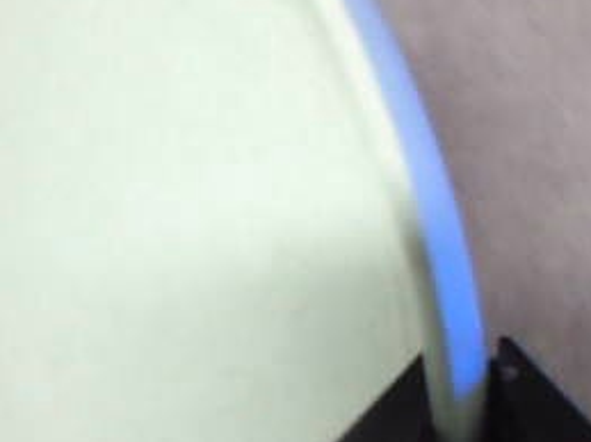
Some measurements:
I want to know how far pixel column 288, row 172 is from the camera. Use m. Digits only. 0.158
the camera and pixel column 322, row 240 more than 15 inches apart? no
